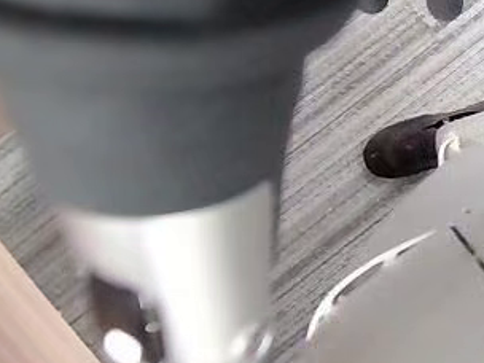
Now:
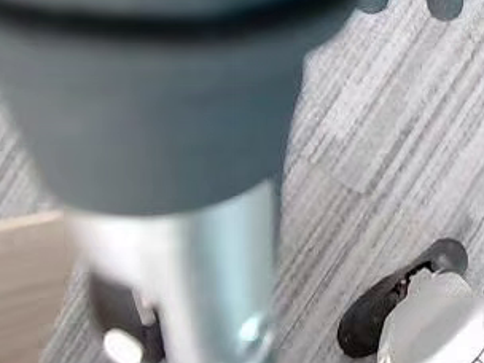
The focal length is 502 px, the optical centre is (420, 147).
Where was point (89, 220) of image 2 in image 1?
on the gripper
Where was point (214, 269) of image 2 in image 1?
on the gripper
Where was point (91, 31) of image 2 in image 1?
on the gripper
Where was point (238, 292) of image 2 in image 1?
on the gripper
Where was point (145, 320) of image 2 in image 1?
on the gripper
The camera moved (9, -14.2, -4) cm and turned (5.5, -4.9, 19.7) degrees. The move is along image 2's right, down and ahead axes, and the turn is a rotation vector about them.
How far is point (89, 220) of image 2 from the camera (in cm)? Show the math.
Match in image 1: it moves with the camera, so can't triangulate
Estimated depth ≈ 5.4 cm
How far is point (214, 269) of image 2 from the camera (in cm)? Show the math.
Match in image 1: it moves with the camera, so can't triangulate
Estimated depth ≈ 6.2 cm
